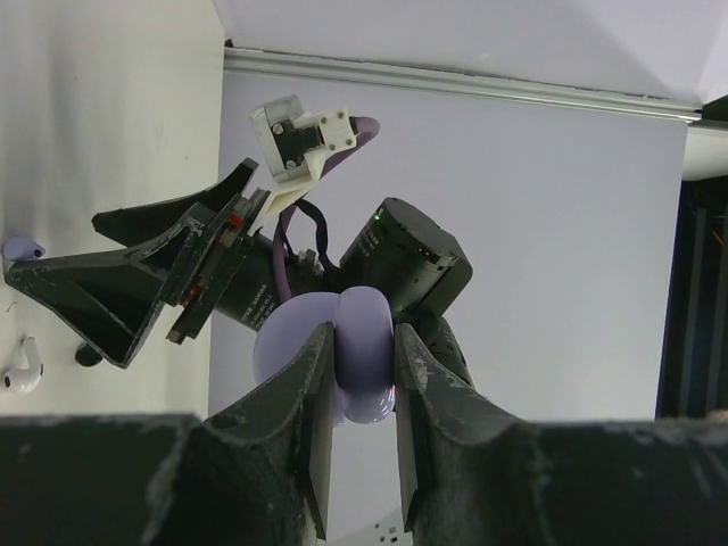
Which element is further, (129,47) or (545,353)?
(545,353)

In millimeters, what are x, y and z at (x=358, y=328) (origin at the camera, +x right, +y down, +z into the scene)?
(-4, 18, 141)

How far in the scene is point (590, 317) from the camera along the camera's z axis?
89.0 cm

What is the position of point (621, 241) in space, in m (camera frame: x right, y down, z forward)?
(0.506, -0.061, 0.890)

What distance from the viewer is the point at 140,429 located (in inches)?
1.33

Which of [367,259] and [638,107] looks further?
[638,107]

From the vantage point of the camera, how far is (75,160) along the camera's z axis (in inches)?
11.66

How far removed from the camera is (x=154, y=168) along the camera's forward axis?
0.44m

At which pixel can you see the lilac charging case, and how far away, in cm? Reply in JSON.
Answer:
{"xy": [347, 354], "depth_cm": 14.0}

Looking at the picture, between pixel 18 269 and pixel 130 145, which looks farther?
pixel 130 145

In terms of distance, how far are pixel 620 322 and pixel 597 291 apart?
82 millimetres

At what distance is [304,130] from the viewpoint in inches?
9.03

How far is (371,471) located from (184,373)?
1.389 ft

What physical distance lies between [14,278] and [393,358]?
0.21 metres

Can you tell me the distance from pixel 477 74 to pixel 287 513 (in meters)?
0.89

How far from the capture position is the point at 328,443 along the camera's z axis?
0.397 ft

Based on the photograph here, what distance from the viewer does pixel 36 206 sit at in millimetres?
258

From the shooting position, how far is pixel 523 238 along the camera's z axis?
2.838 ft
